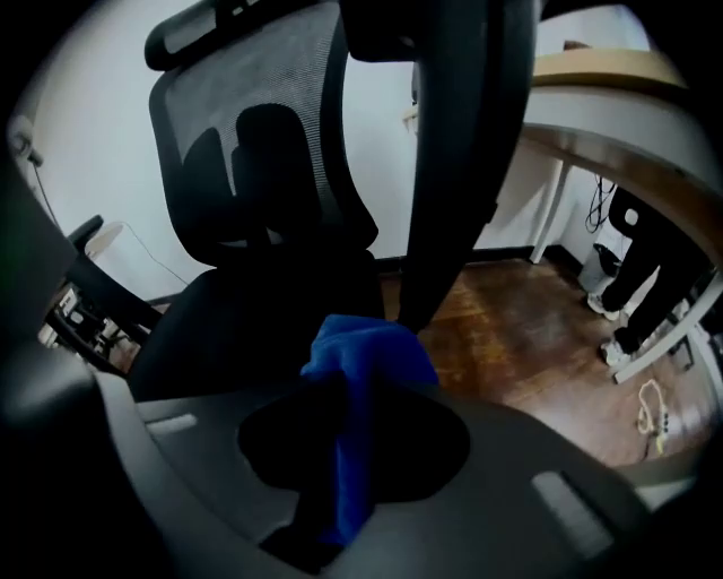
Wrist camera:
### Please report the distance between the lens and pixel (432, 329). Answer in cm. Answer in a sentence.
Pixel (432, 329) appears at a camera distance of 54.0 centimetres.

